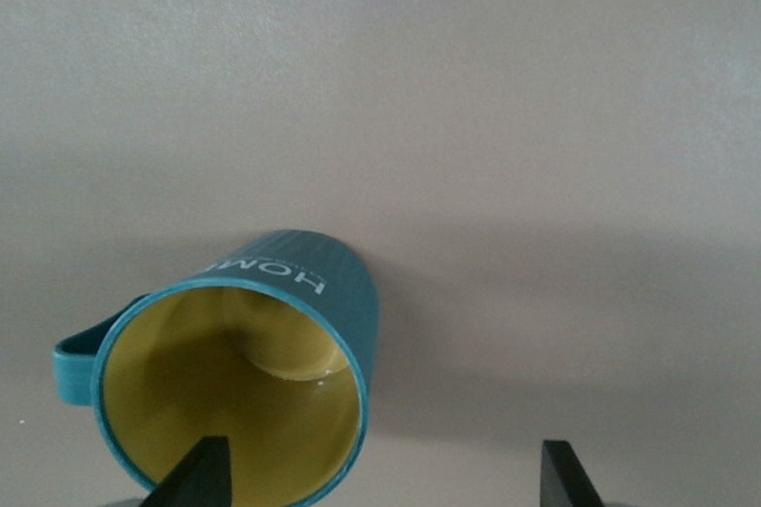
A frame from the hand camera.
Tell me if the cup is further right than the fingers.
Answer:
no
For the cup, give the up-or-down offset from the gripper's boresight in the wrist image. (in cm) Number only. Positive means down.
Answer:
-0.3
